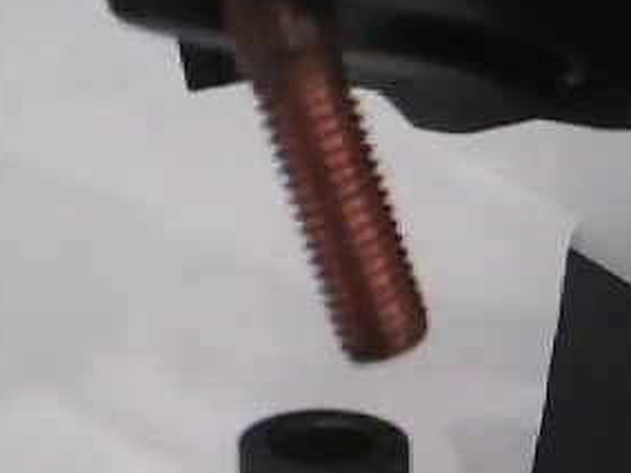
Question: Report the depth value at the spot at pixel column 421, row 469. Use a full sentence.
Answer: As far as I can tell, the spot at pixel column 421, row 469 is 48.1 centimeters from the camera.

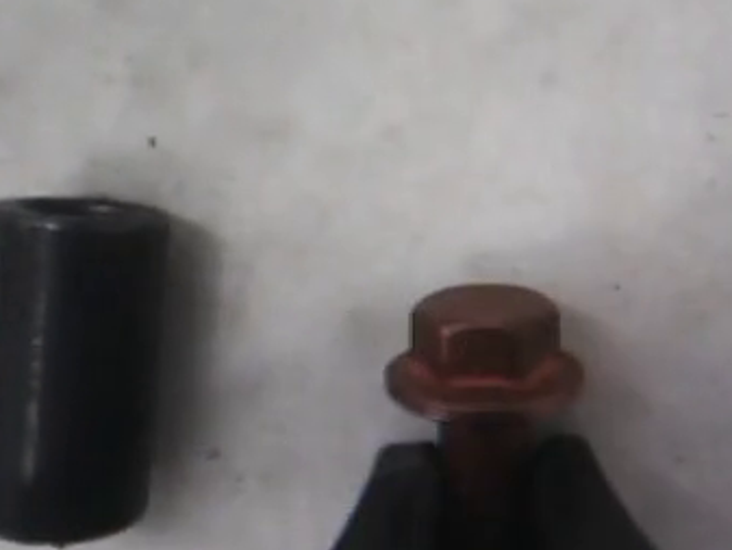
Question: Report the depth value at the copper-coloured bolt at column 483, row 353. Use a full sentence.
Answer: As far as I can tell, the copper-coloured bolt at column 483, row 353 is 10.0 centimeters from the camera.

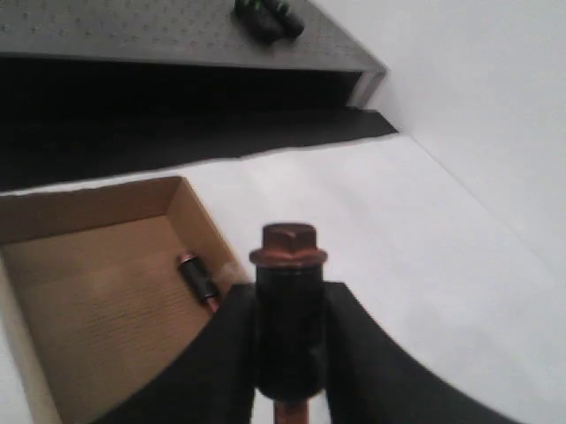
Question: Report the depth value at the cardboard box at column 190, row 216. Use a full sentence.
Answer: As far as I can tell, the cardboard box at column 190, row 216 is 41.1 centimeters from the camera.

